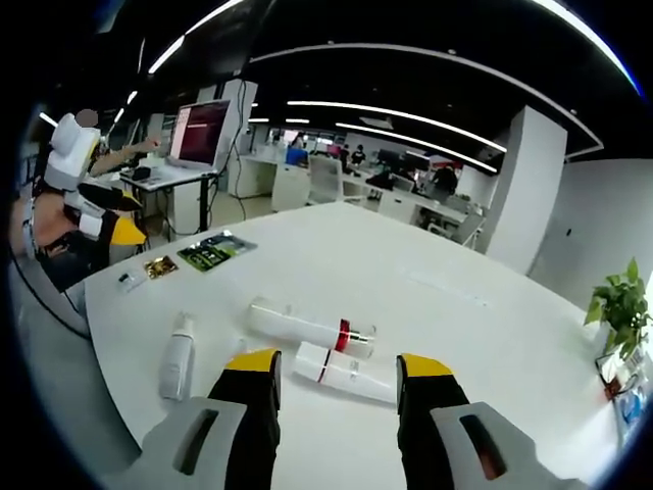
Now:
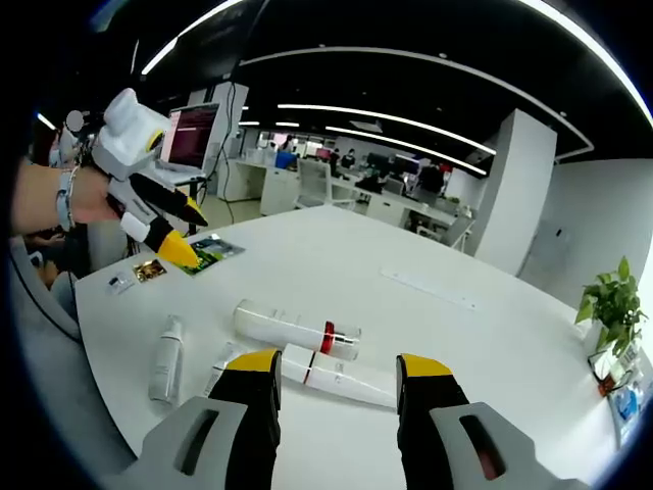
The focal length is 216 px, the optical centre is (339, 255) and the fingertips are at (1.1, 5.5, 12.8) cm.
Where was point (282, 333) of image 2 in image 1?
[296, 331]
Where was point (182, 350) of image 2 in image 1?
[194, 348]
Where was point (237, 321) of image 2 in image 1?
[250, 318]
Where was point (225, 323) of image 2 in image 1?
[238, 320]
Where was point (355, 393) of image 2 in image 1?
[371, 392]
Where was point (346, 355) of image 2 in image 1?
[361, 354]
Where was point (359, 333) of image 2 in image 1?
[374, 331]
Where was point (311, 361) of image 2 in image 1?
[326, 360]
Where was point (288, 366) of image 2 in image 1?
[303, 365]
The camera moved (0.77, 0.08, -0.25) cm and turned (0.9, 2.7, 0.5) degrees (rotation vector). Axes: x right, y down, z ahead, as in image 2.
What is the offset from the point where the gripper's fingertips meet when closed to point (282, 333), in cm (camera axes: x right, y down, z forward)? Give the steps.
Match in image 1: (296, 331)
Lens distortion: small
Without the rotation = (296, 331) rotated by (-0.9, -2.7, -0.5) degrees = (286, 336)
Shift in x = 286 − 282 = 4 px, too small to triangulate
Depth by eye ≈ 24.5 cm
Right of the camera ≈ -7.0 cm
Down from the camera ≈ 9.5 cm
From the fingertips = (right, down, depth) − fingertips = (-7.0, 9.5, 24.5) − (1.1, 5.5, 12.8) = (-8.1, 4.0, 11.7) cm
Between the fingers? no
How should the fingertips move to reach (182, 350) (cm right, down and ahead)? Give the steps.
Match in image 1: (194, 348)
Lens distortion: too large to triangulate
Depth by eye ≈ 18.6 cm
Right of the camera ≈ -18.7 cm
Down from the camera ≈ 11.2 cm
From the fingertips = (right, down, depth) − fingertips = (-18.7, 11.2, 18.6) − (1.1, 5.5, 12.8) = (-19.8, 5.7, 5.8) cm
Between the fingers? no
